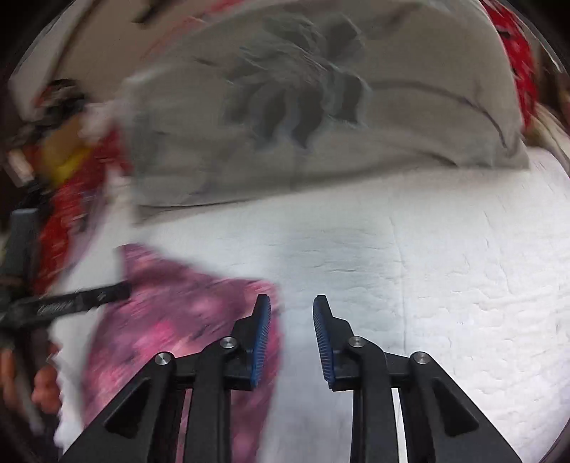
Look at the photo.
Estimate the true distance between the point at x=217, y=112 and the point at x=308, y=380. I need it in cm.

27.8 cm

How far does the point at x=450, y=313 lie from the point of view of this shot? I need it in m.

0.119 m

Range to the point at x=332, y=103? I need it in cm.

18.1 cm

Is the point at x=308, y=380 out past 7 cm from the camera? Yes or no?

yes

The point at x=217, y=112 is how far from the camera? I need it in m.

0.215 m

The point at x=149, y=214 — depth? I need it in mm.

317 mm

